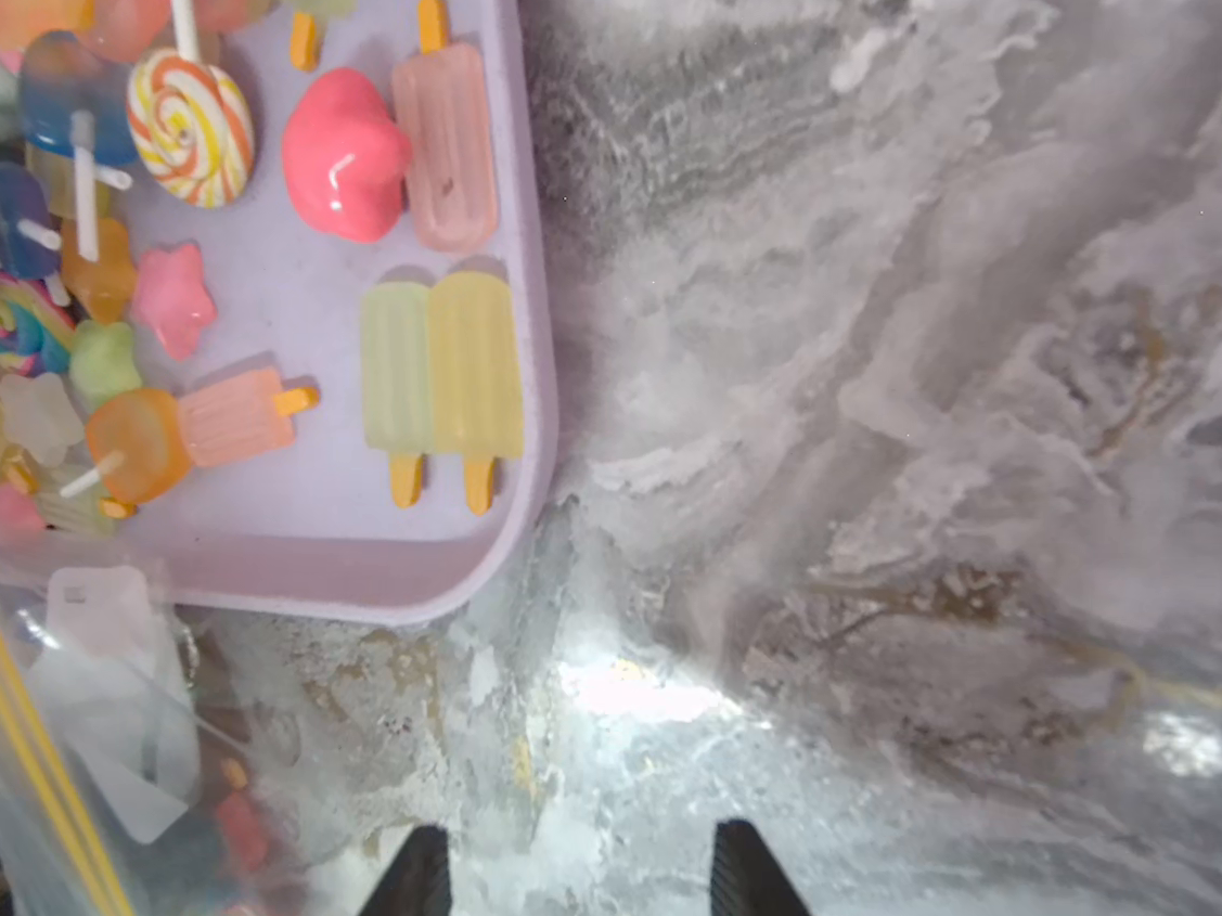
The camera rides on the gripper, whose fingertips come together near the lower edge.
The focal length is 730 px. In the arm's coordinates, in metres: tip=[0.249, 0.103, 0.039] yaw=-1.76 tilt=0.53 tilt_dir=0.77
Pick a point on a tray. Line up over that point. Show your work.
Tray: pixel (278, 532)
Going straight down, the gripper lands at: (655, 744)
Gap right in the image: about -0.082 m
Gap up in the image: about 0.025 m
Image right, in the arm's axes = (cos(yaw), sin(yaw)) = (cos(-1.76), sin(-1.76)) = (-0.188, -0.982)
Image up, in the arm's axes = (-sin(yaw), cos(yaw)) = (0.982, -0.188)
Move = gap right * image right + gap up * image up = -0.082 * (-0.188, -0.982) + 0.025 * (0.982, -0.188) = (0.040, 0.076) m
Target = tip + move = (0.249, 0.103) + (0.040, 0.076) = (0.289, 0.179) m
Distance to move = sqrt(0.040^2 + 0.076^2) = 0.086 m
Lined up before moving (within 0.02 m)? 0.086 >= 0.02, so no
